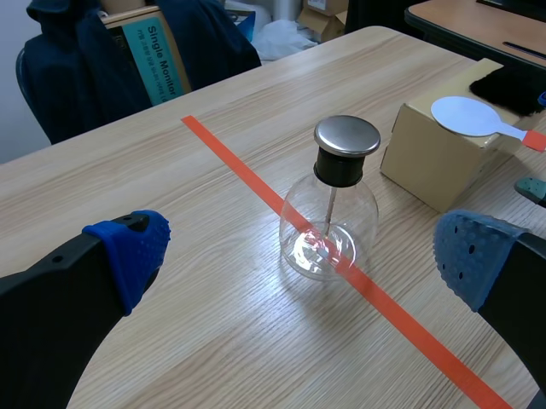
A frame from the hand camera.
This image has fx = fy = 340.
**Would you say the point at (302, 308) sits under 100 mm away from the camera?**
no

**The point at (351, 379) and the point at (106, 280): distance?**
256 mm

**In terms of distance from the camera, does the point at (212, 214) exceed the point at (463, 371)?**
yes

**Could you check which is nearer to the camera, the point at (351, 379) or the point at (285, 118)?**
the point at (351, 379)

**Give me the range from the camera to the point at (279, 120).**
515 mm

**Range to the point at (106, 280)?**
85 mm

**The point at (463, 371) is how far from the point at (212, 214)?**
294 mm

